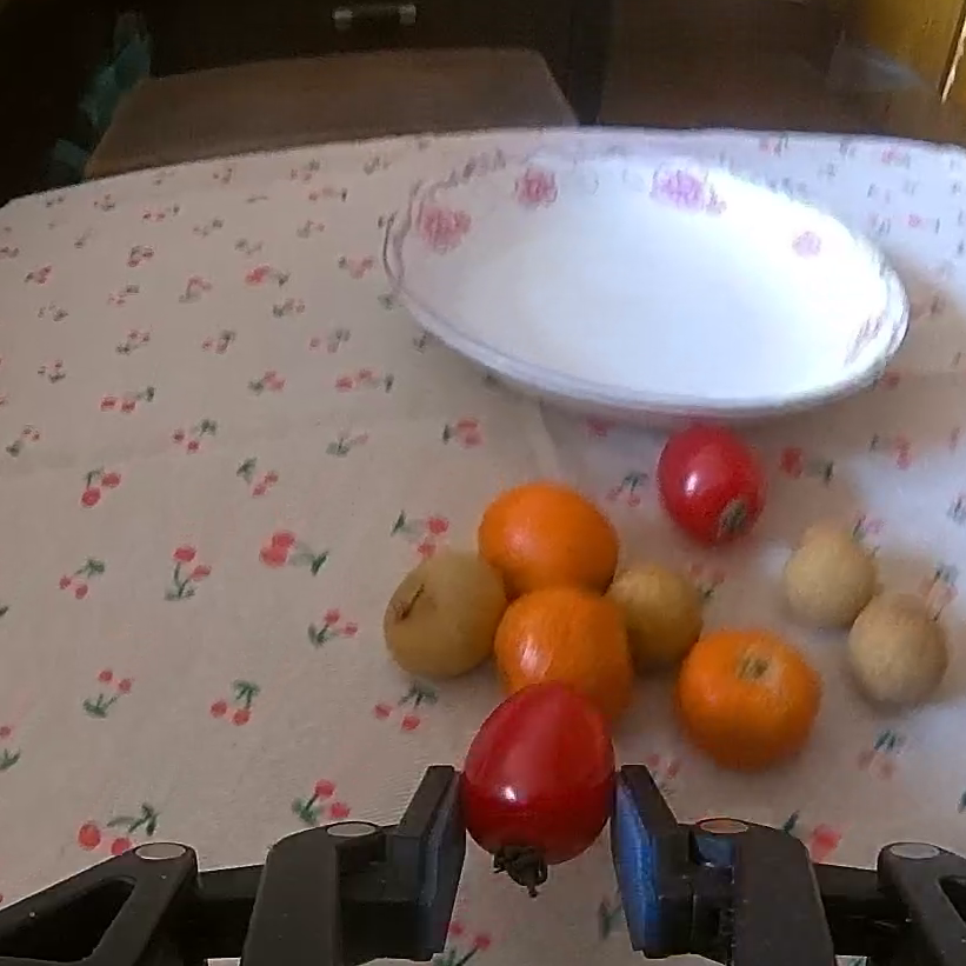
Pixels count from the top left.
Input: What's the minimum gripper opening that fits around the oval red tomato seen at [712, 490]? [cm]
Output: 2.9
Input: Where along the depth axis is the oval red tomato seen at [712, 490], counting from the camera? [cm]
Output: 23.3
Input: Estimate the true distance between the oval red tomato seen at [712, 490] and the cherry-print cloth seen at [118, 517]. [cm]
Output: 17.0
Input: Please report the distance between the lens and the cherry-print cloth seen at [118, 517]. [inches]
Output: 9.3
